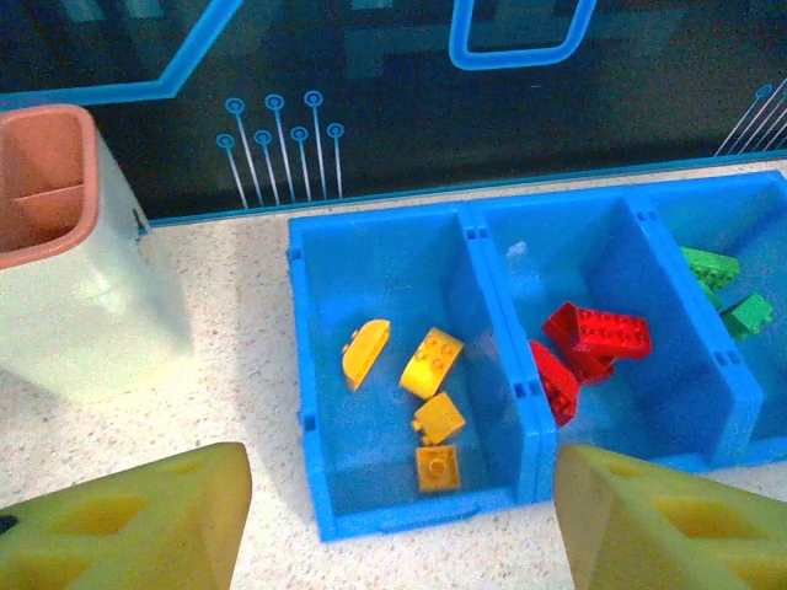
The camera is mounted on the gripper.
[request] Facing the camera, which way do I nudge the green lego at pixel (747,316) so it gets nearer the yellow brick at pixel (438,350), my right or left?
[reply] Right
[request] If the green lego at pixel (747,316) slid straight toward the gripper, which way would it move across this image, right or left?
[reply] Left
